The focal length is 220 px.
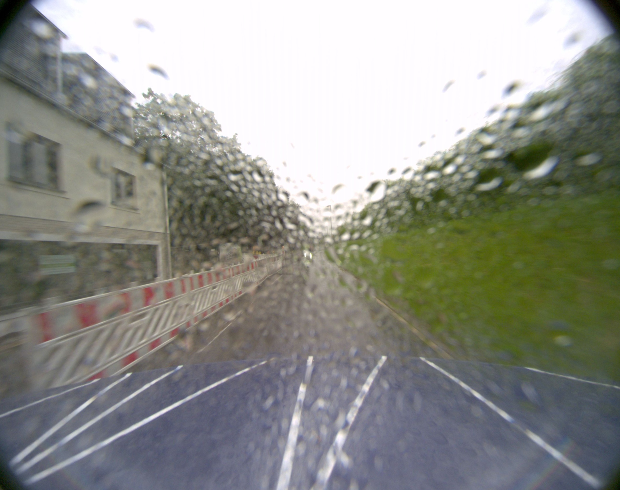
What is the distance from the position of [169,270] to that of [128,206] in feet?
10.7

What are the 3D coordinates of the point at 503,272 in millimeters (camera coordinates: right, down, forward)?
(3464, 449, 3927)

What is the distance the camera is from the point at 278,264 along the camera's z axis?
13.1 m

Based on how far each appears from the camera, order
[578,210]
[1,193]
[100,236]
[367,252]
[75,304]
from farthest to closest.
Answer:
1. [367,252]
2. [100,236]
3. [75,304]
4. [1,193]
5. [578,210]

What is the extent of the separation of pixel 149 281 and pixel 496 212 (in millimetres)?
13108

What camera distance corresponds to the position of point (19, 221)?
16.5 ft

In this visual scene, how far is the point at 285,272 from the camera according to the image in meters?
14.3

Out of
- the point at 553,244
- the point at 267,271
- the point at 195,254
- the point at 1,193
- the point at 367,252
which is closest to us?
the point at 553,244

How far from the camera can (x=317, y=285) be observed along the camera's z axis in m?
9.17

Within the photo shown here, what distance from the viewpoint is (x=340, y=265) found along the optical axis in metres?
16.3

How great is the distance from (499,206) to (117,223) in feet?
41.9

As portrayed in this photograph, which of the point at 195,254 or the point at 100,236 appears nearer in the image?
the point at 100,236

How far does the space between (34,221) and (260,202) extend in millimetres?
18454

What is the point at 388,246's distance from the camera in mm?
10960

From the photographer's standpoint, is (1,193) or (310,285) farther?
(310,285)

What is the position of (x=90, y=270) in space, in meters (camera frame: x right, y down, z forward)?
(-11.52, 1.22, 11.36)

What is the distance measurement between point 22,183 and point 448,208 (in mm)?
13759

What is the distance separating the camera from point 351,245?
23372 millimetres

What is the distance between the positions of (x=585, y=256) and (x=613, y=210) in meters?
1.45

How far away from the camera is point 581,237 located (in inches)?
132

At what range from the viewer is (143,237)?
28.6 ft

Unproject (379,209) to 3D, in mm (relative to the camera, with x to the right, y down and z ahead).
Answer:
(5792, -3261, 18617)

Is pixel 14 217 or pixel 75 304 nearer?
pixel 14 217
